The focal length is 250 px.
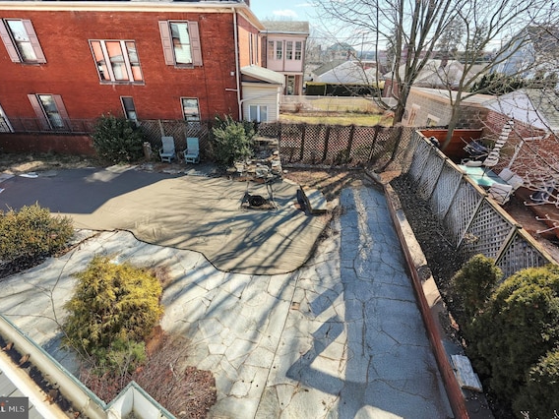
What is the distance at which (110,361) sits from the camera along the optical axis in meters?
3.11

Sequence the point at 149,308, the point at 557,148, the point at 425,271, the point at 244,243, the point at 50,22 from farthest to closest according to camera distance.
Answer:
the point at 50,22, the point at 557,148, the point at 244,243, the point at 425,271, the point at 149,308

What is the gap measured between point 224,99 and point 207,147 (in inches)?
105

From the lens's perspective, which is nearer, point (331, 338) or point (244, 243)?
point (331, 338)

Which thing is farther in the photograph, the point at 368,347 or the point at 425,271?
the point at 425,271

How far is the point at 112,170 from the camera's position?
30.8 ft

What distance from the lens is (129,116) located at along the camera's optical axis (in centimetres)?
1206

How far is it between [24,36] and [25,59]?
891mm

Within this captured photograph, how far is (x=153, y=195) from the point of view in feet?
25.1

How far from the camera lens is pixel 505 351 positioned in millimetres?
2750

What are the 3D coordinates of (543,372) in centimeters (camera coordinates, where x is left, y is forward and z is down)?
(-233, 226, 144)

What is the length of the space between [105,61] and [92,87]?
4.46 feet

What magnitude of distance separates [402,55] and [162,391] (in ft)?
47.7

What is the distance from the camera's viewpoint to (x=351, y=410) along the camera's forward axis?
3106 millimetres

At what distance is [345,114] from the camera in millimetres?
19869

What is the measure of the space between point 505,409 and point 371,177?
7.35m

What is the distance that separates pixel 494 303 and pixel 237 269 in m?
4.00

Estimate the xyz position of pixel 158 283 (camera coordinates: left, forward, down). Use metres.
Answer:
(2.11, 4.35, 1.30)

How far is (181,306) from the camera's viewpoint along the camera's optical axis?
432cm

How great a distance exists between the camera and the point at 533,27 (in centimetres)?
462

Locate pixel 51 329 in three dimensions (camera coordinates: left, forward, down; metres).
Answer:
(3.53, 3.83, 1.85)

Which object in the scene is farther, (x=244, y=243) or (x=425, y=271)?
(x=244, y=243)

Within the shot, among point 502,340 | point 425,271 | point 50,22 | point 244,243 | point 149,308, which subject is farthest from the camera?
point 50,22
